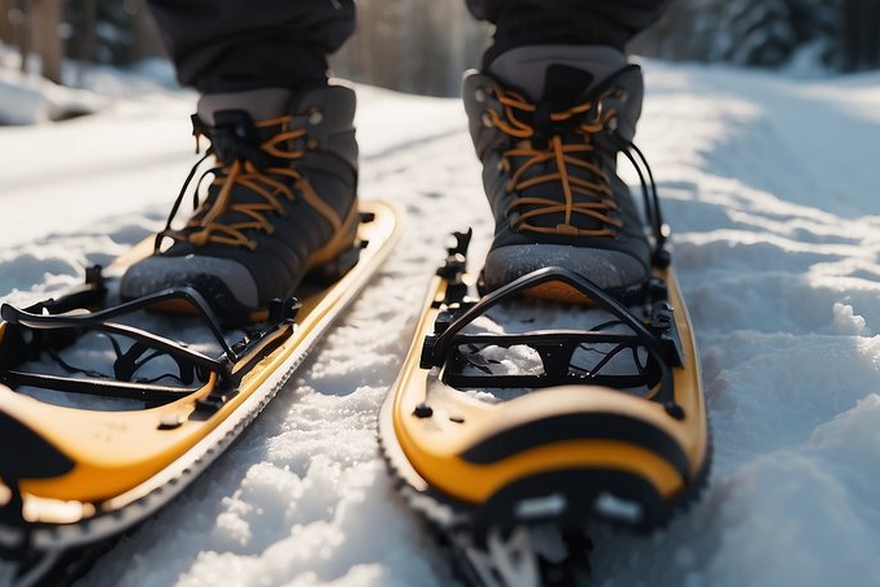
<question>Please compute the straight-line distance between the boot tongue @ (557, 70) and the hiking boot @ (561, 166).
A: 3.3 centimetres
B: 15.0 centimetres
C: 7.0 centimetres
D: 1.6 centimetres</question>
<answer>C</answer>
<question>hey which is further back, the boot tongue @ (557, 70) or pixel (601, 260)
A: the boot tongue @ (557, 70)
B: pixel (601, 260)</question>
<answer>A</answer>
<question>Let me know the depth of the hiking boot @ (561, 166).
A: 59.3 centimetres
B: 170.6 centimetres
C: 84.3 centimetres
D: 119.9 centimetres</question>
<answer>A</answer>
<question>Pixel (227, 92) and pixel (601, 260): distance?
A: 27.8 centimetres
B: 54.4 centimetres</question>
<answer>A</answer>
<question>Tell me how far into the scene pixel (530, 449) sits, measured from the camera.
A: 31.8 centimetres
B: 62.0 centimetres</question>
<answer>A</answer>
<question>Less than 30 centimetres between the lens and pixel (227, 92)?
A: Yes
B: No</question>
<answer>B</answer>
